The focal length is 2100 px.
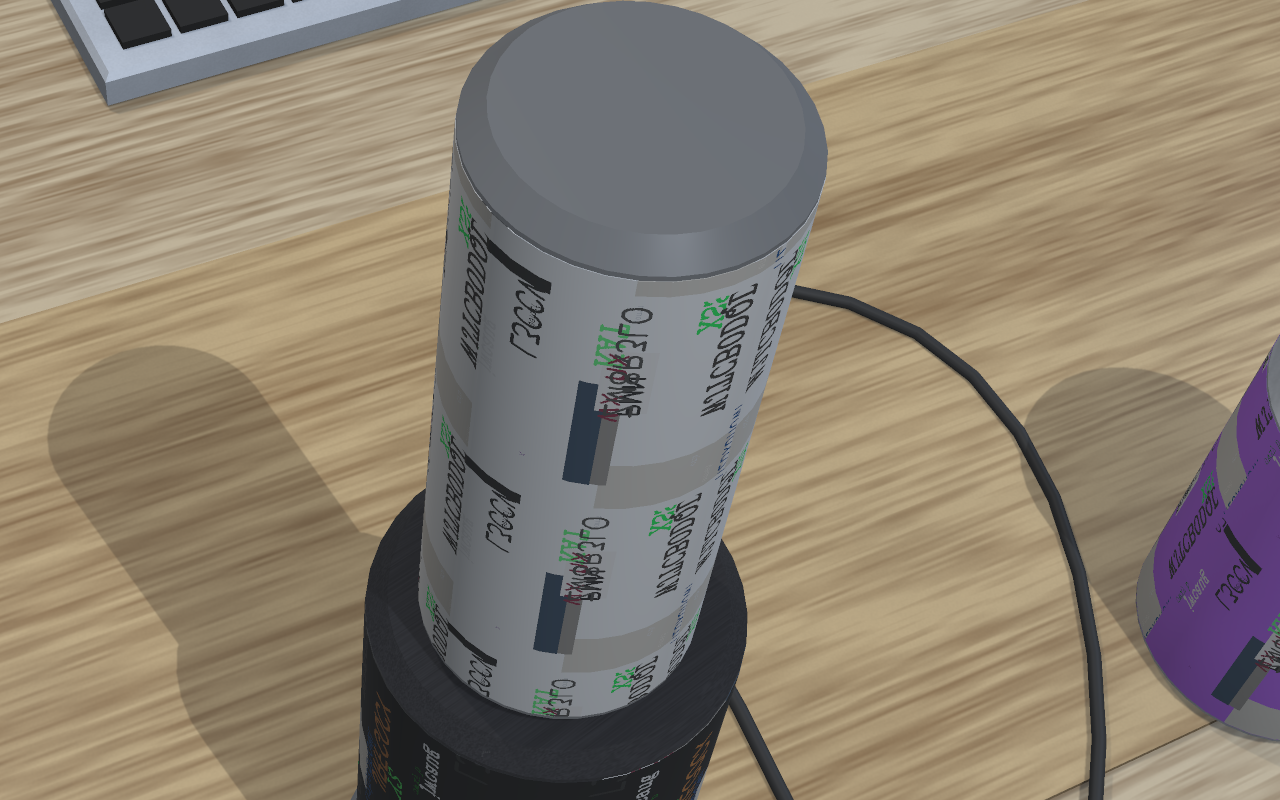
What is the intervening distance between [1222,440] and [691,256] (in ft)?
0.96

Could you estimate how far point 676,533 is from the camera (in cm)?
33.9

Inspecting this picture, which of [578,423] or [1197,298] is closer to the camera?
[578,423]

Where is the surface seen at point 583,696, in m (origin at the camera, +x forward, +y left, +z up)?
(0.375, 0.010, -0.053)

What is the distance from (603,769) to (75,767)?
0.20 m

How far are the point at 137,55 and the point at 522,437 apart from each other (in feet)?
1.25

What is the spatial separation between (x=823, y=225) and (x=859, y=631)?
0.15 m

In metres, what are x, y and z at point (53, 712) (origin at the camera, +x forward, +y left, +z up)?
(0.532, 0.149, -0.079)

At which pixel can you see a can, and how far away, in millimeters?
[604, 342], 293 millimeters

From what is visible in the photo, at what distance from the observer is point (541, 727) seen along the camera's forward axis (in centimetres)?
38.4

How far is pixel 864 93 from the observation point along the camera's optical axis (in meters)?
0.70

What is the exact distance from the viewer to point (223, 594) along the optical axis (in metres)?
0.56

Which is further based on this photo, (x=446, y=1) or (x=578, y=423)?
(x=446, y=1)

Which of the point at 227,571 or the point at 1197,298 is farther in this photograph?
the point at 1197,298

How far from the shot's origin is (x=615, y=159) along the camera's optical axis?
0.943ft

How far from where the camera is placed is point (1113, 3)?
745 mm

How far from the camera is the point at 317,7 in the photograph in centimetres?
67.6

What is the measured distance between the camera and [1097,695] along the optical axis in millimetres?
569
